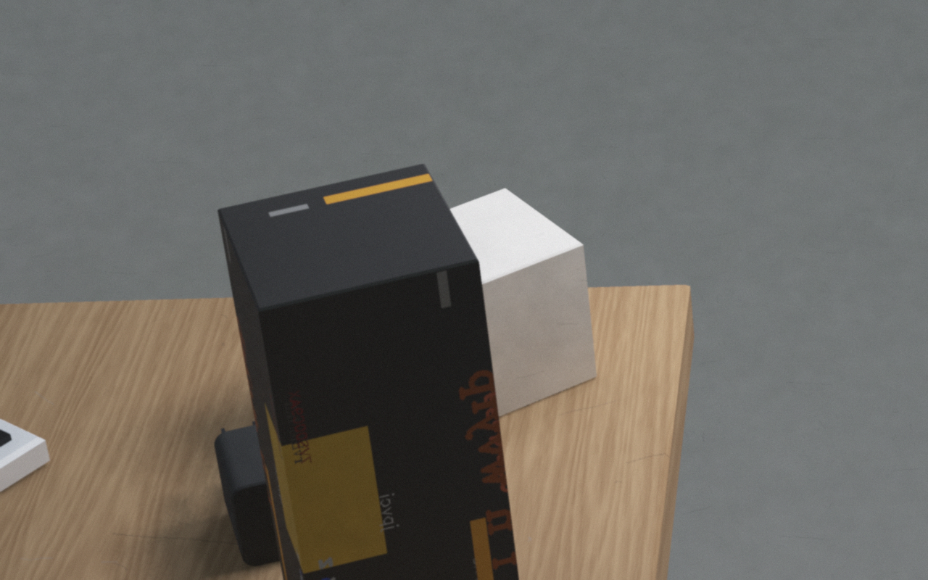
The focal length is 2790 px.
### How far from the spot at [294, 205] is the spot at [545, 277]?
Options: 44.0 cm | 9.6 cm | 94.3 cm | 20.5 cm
20.5 cm

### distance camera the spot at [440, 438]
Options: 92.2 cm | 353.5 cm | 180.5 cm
92.2 cm

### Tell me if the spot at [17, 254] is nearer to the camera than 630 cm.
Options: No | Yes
Yes

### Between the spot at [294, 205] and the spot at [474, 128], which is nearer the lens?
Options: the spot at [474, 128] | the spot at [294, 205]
the spot at [294, 205]

